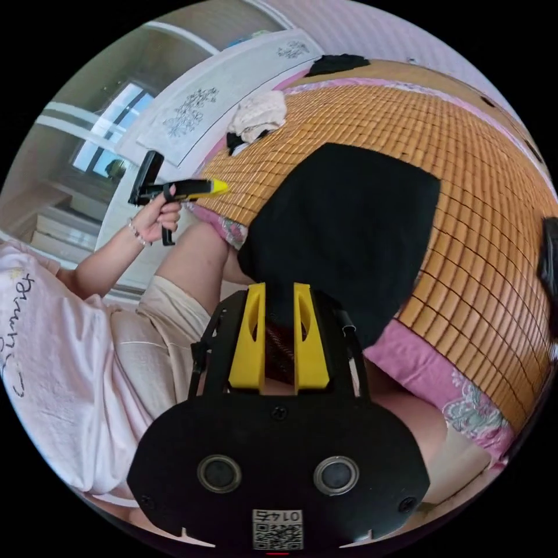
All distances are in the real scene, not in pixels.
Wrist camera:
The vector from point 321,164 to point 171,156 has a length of 40.5 inches.
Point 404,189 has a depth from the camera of 6.7 inches.
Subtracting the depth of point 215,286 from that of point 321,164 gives -7.9 inches.
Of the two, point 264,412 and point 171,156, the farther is point 171,156.
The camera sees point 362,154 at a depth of 8.1 inches.
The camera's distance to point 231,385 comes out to 2.3 inches.
